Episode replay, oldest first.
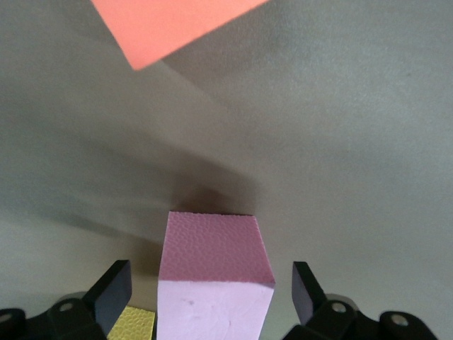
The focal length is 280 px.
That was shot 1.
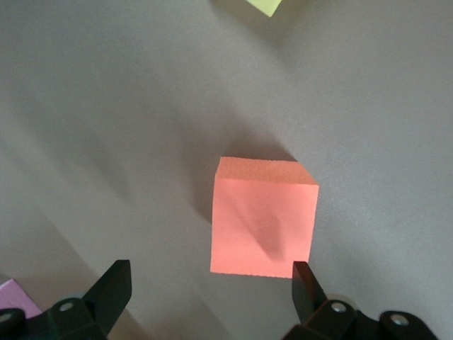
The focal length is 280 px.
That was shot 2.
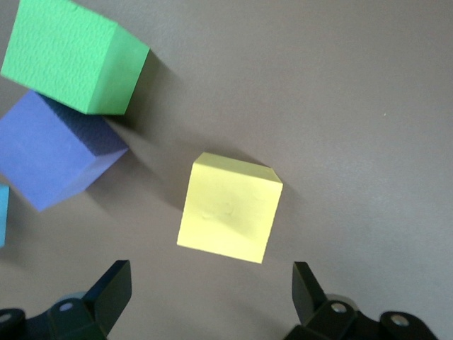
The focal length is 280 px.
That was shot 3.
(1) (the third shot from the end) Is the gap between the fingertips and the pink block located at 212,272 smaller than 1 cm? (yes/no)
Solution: No.
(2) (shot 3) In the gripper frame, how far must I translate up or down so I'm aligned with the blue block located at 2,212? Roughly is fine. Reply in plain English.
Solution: The gripper's vertical error to the blue block located at 2,212, expressed in its own frame, is 2 cm up.
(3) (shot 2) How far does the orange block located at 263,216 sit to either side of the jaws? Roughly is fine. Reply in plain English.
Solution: Laterally, the orange block located at 263,216 lies away from the gripper tips by 3 cm right.
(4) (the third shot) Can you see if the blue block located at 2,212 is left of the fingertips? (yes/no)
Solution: Yes.
